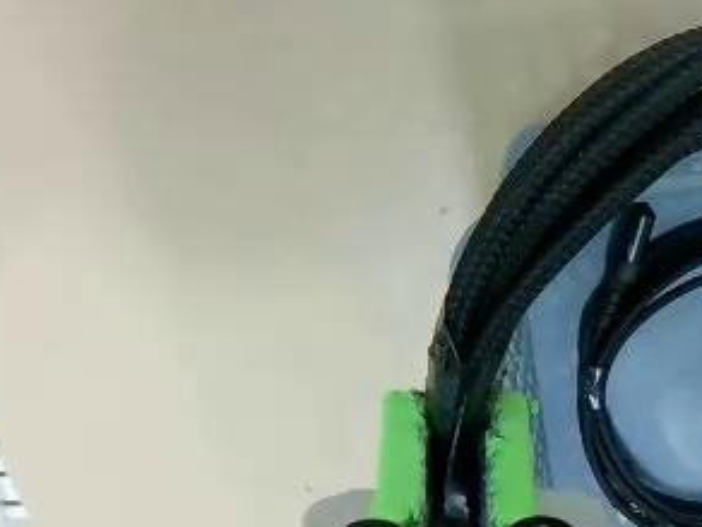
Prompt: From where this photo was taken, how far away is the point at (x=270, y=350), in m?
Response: ~0.403 meters

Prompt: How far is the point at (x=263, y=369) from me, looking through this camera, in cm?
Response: ~40.8 centimeters

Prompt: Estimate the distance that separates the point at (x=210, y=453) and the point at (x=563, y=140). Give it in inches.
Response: ~13.7 inches

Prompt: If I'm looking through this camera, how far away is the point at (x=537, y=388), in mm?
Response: ~375 millimeters

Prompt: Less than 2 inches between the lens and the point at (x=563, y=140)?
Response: no

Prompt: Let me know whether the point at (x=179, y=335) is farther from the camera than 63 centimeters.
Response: no

